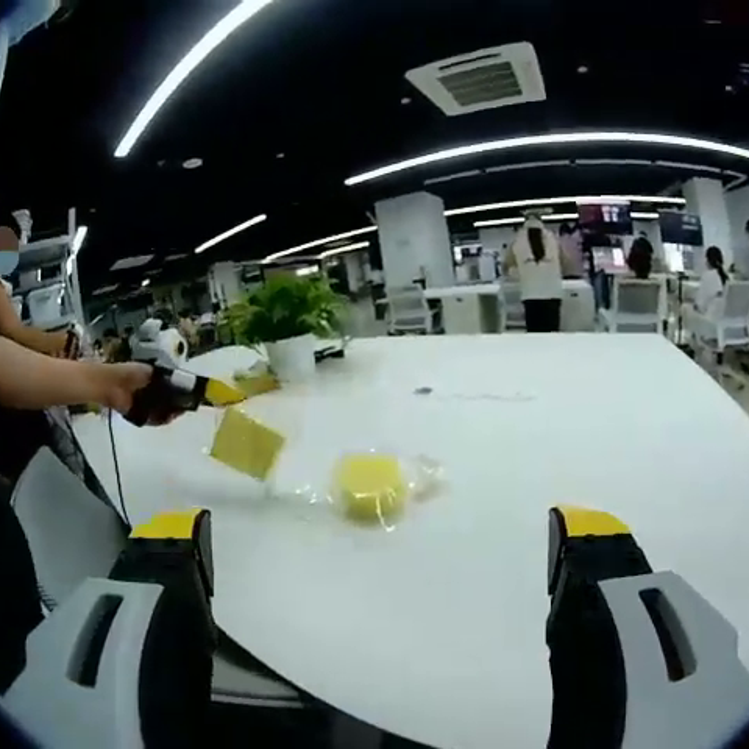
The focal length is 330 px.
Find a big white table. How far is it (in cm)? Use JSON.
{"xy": [626, 468], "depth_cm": 31.6}
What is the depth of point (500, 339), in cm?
106.7
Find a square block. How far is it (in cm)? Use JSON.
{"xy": [247, 442], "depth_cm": 36.7}
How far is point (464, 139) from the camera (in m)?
3.202
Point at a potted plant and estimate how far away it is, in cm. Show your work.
Position in the image: (286, 325)
Endpoints: (264, 345), (327, 283)
Size in pixels = √((327 − 264)² + (345 − 283)²) = 88 px
True size ≈ 26.2 cm
Depth = focal length × true size ÷ size in pixels = 330 × 26.2 ÷ 88 = 98.2 cm
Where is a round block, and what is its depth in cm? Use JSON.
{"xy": [370, 481], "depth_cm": 35.9}
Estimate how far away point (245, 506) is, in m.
0.391
